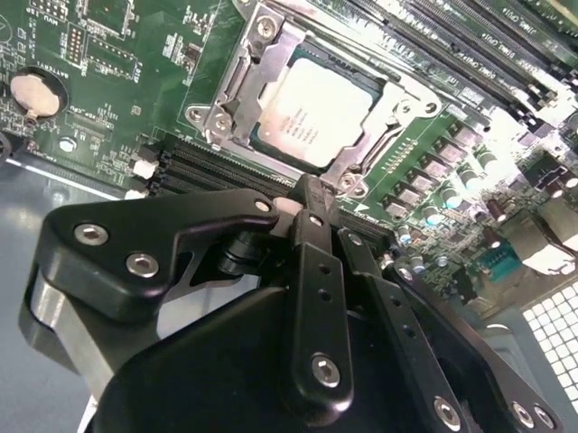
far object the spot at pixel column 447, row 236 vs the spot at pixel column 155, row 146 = The spot at pixel column 447, row 236
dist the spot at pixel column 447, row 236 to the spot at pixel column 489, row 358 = 14.2 centimetres
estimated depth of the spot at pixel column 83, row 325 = 6.5 centimetres
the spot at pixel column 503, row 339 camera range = 20.8 centimetres
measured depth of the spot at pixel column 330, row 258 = 9.9 centimetres
